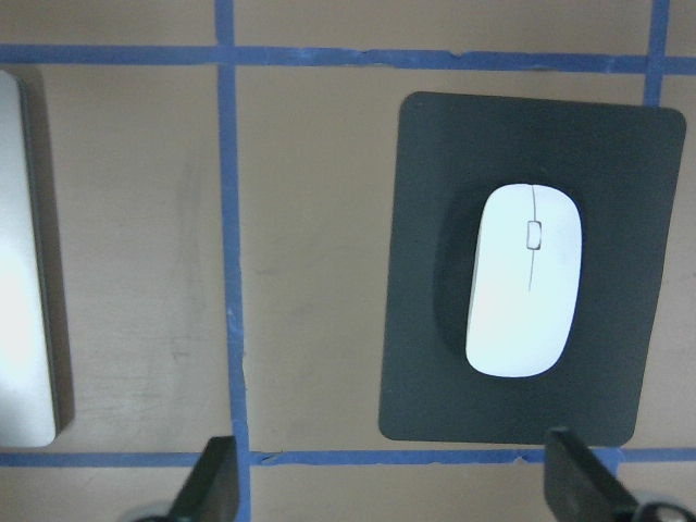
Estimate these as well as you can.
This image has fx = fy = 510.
Operator: What's the real length of the mouse, longest dimension?
1. 57 mm
2. 212 mm
3. 110 mm
Robot: 3. 110 mm
Operator: Judging by the image, how wide do you think the mouse is?
1. 58 mm
2. 28 mm
Robot: 1. 58 mm
Operator: Estimate the distance between the camera and the mouse.
1. 275 mm
2. 474 mm
3. 159 mm
Robot: 1. 275 mm
